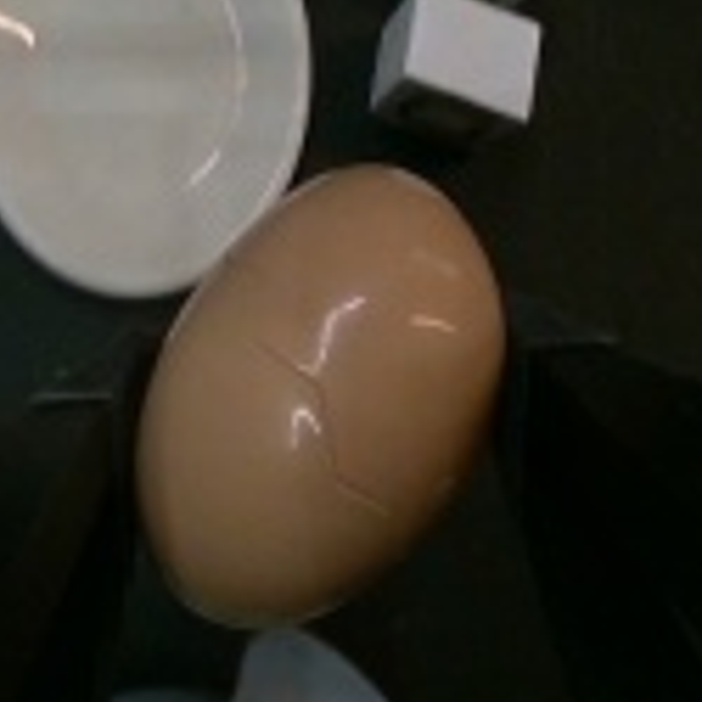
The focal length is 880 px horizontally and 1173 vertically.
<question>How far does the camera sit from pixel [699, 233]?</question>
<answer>Approximately 29.6cm.</answer>
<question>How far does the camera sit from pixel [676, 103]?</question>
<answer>Approximately 29.7cm.</answer>
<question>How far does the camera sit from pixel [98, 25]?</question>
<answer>Approximately 24.7cm.</answer>
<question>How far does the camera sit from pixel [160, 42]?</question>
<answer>Approximately 25.2cm.</answer>
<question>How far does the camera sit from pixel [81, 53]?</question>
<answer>Approximately 24.6cm.</answer>
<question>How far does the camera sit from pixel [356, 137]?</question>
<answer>Approximately 27.2cm.</answer>
